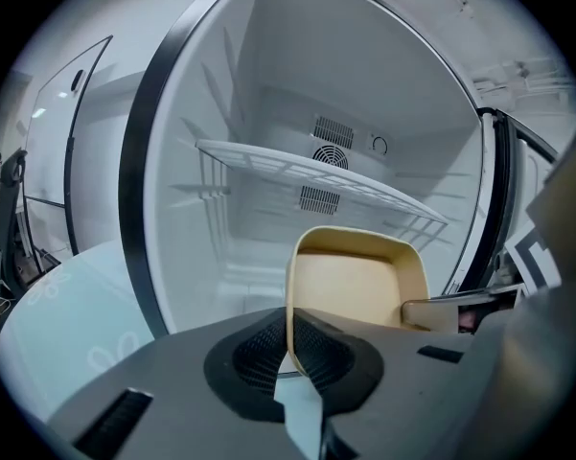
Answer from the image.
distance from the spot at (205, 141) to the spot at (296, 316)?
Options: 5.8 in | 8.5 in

5.8 in

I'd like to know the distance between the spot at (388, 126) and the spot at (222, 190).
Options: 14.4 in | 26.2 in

14.4 in

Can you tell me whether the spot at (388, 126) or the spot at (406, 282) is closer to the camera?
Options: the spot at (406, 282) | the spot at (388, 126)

the spot at (406, 282)

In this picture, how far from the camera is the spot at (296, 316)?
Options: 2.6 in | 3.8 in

3.8 in

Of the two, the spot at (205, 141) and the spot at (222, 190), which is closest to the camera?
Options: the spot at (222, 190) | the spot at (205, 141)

the spot at (205, 141)

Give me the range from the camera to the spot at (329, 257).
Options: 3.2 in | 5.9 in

5.9 in

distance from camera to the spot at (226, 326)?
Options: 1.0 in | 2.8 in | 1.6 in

2.8 in

